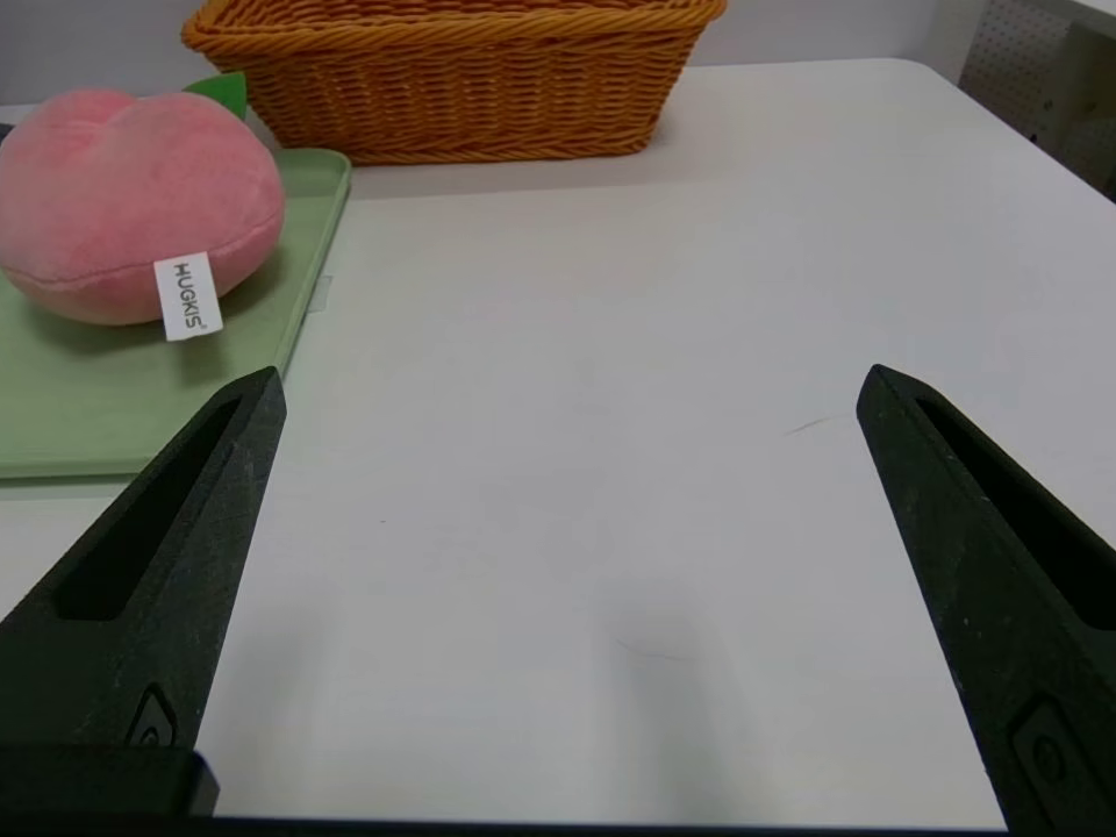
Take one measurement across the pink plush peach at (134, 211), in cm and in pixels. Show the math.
True size ≈ 9.2 cm
Opposite edges: (130, 322), (139, 99)
Apparent size = sqrt((139 - 130)^2 + (322 - 99)^2) = 223 px
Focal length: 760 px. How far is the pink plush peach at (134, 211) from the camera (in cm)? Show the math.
Distance from the camera = focal length * true size / apparent size = 760 * 9.2 / 223 = 31.4 cm
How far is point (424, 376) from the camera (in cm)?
30.4
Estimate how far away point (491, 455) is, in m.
0.27
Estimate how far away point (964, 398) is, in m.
0.28
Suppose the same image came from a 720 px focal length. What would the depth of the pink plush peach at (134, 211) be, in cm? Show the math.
Distance from the camera = focal length * true size / apparent size = 720 * 9.2 / 223 = 29.7 cm
